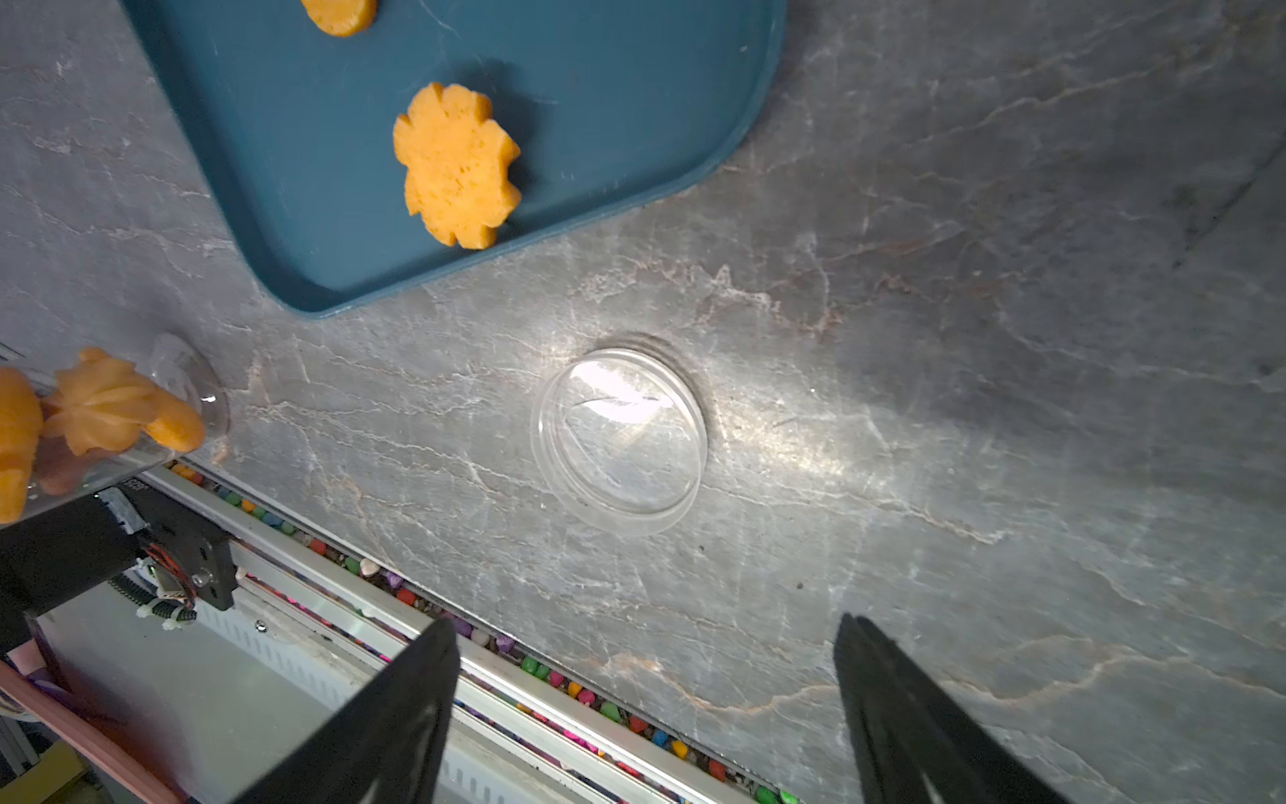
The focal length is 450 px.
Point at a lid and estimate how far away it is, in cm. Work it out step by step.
Location: (618, 425)
Opposite edges: (580, 358), (664, 528)
Apparent size = sqrt((664 - 580)^2 + (528 - 358)^2) = 190 px
True size: about 6.9 cm
Depth = focal length * true size / apparent size = 450 * 6.9 / 190 = 16.3 cm
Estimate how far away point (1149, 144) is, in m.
0.10
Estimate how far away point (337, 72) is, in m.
0.16
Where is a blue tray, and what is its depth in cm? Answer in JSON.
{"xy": [627, 90], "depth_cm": 12.6}
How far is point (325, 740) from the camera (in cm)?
6.6
